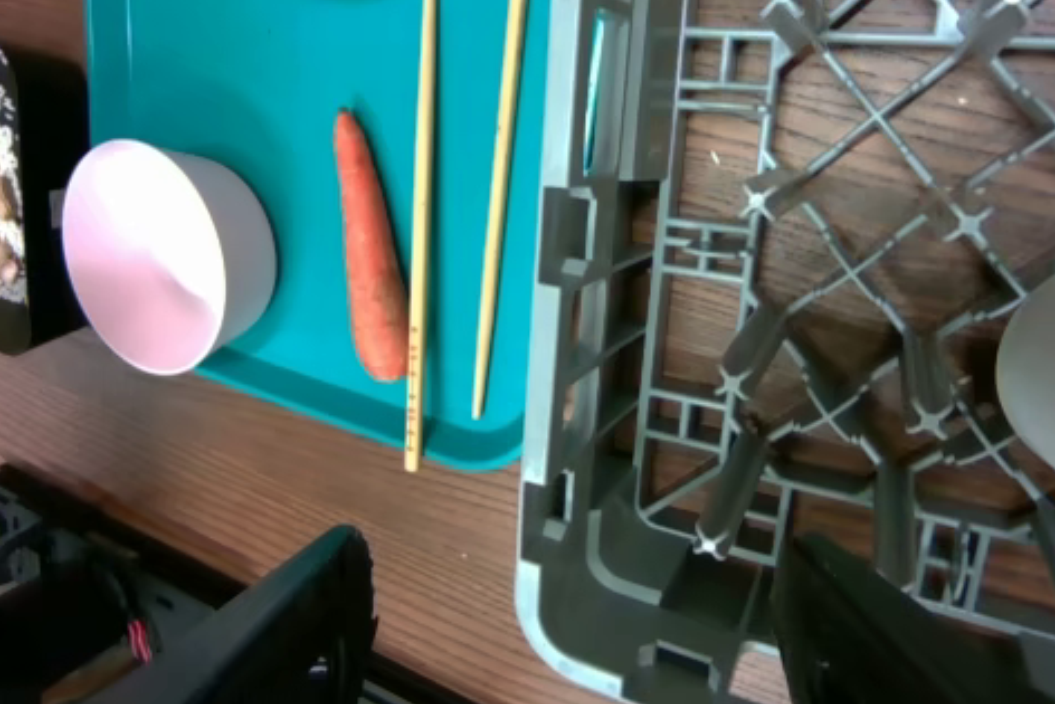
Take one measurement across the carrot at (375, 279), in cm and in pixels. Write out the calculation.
Physical span: about 11.8 cm
Endpoints: (361, 131), (385, 380)
Span in pixels = sqrt((385 - 361)^2 + (380 - 131)^2) = 250 px
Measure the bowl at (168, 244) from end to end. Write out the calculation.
Physical span: about 11.9 cm
Endpoints: (93, 148), (229, 340)
Span in pixels = sqrt((229 - 93)^2 + (340 - 148)^2) = 235 px
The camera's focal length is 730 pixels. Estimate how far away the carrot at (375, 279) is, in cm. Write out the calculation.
Depth = focal length * physical span / span in pixels = 730 * 11.8 / 250 = 34.5 cm
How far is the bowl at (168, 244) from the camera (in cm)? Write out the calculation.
Depth = focal length * physical span / span in pixels = 730 * 11.9 / 235 = 37.0 cm
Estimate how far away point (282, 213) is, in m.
0.380
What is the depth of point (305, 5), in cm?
34.9
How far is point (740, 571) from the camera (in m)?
0.297
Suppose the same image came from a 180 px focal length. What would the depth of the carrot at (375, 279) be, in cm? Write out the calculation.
Depth = focal length * physical span / span in pixels = 180 * 11.8 / 250 = 8.5 cm
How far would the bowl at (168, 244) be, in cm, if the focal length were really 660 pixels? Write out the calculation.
Depth = focal length * physical span / span in pixels = 660 * 11.9 / 235 = 33.4 cm
